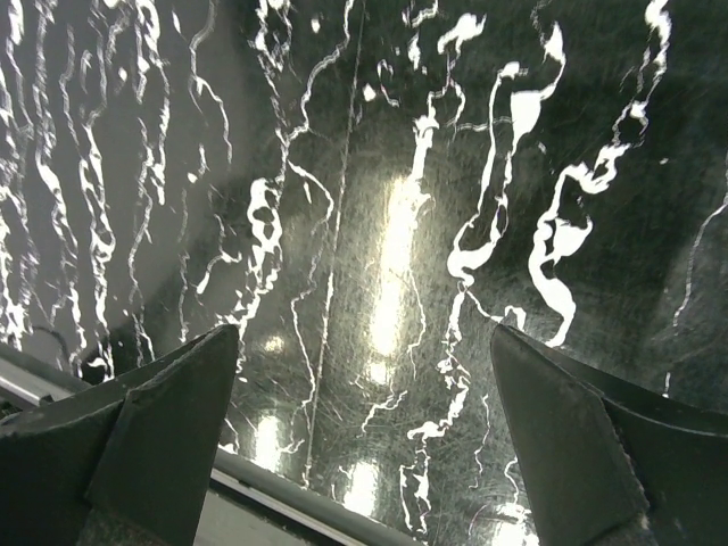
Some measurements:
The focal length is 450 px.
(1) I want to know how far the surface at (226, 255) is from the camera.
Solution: 29.5 centimetres.
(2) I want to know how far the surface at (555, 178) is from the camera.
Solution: 20.3 centimetres.
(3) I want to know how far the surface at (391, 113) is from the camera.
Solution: 22.9 centimetres.
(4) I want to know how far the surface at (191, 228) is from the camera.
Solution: 30.3 centimetres.
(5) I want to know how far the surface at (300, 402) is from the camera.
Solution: 29.2 centimetres.
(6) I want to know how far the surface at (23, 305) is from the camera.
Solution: 41.2 centimetres.
